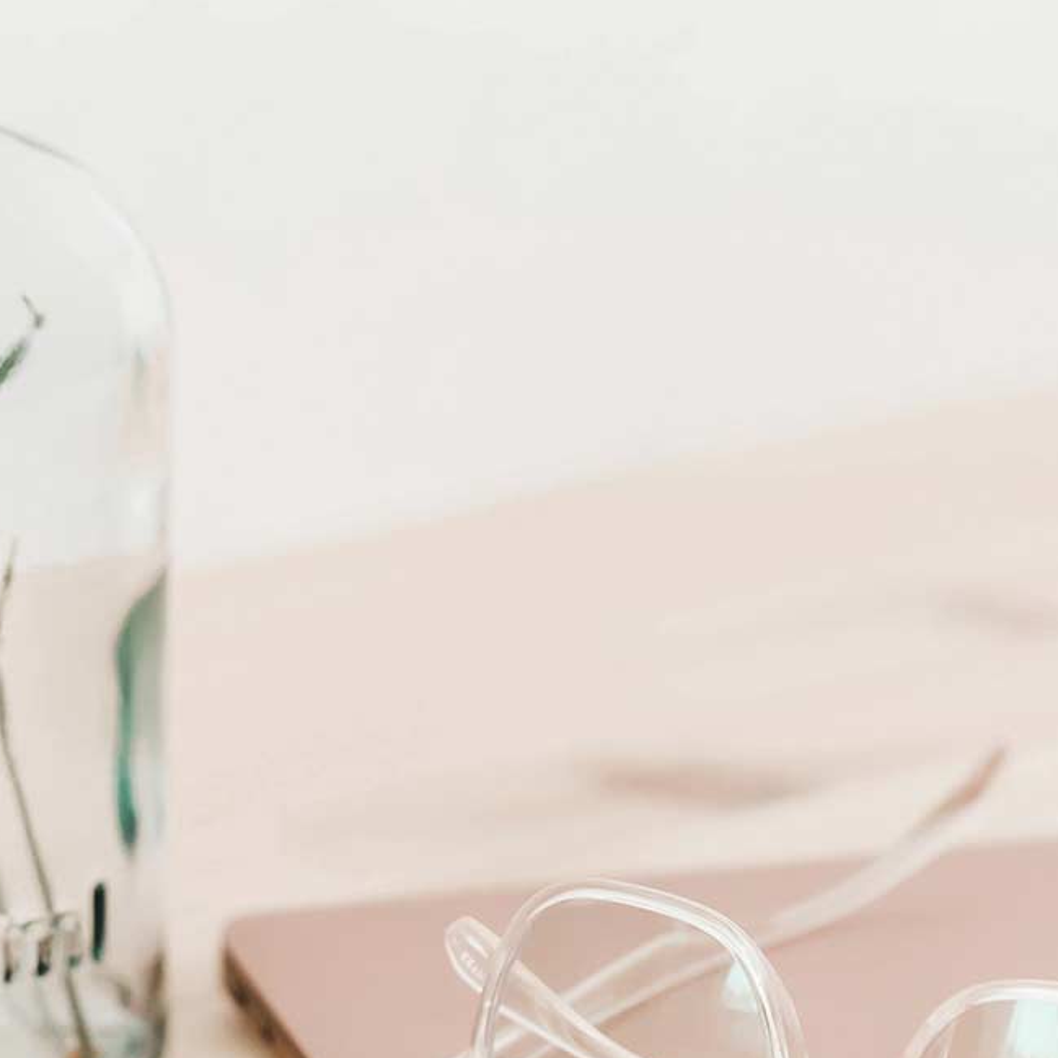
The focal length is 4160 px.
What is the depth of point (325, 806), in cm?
79.1
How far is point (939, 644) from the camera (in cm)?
93.3
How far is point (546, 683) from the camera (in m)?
0.880
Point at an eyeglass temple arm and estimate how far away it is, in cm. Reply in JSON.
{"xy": [780, 930], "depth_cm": 71.3}
